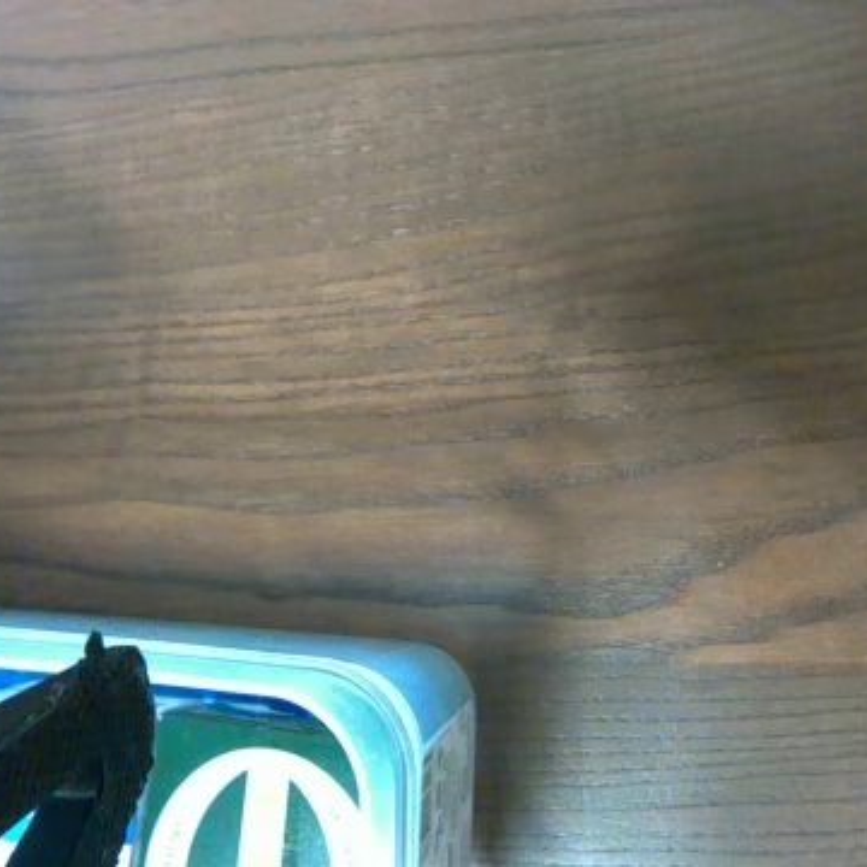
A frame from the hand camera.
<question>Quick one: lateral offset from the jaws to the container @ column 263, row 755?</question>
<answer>2.4 inches to the left</answer>
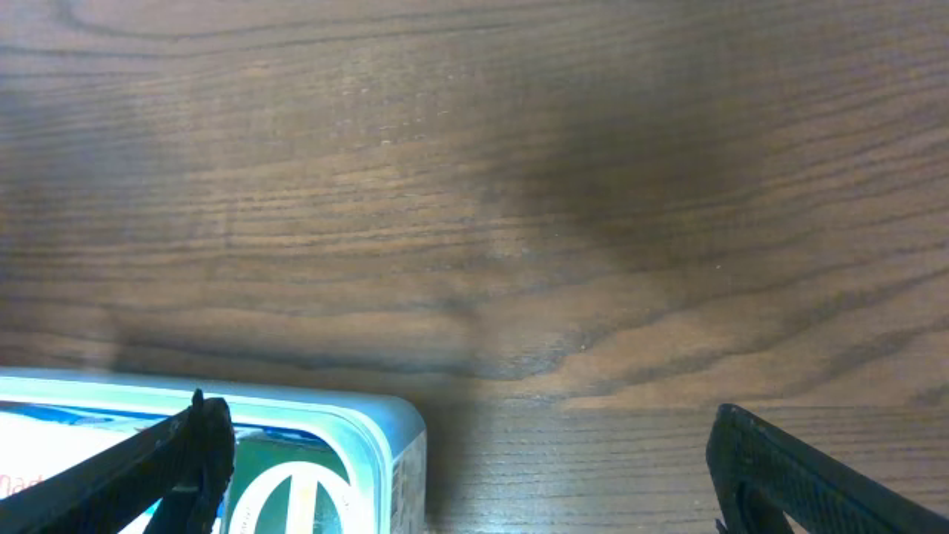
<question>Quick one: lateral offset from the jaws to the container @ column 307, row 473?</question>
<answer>2.3 inches to the left</answer>
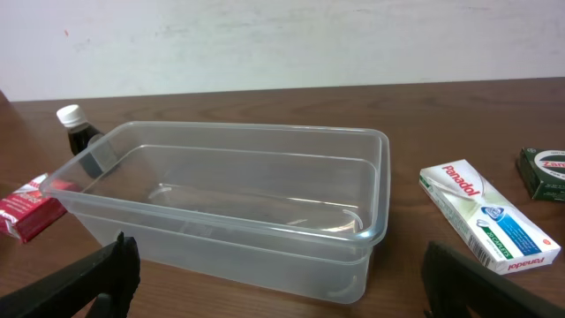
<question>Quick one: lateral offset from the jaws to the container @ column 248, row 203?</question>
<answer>1.6 inches to the left</answer>
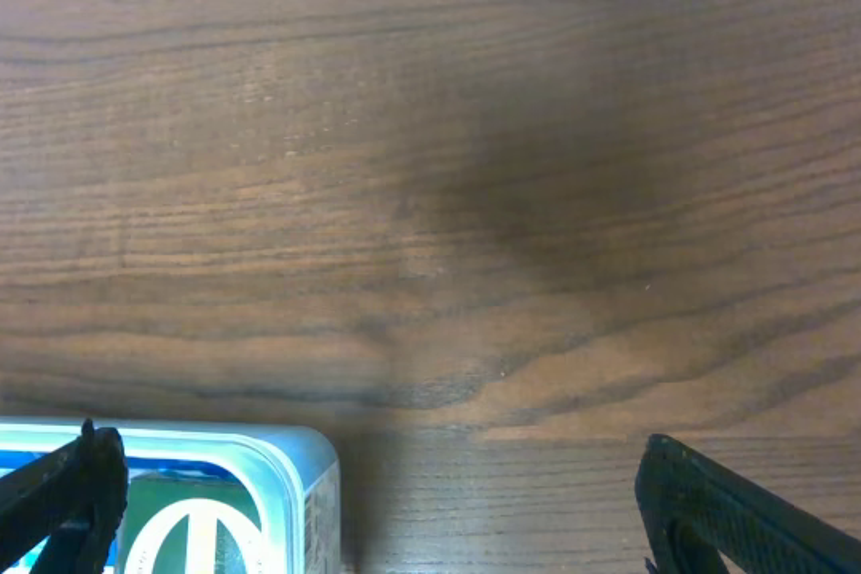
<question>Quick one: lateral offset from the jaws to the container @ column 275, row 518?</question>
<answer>1.3 inches to the left</answer>
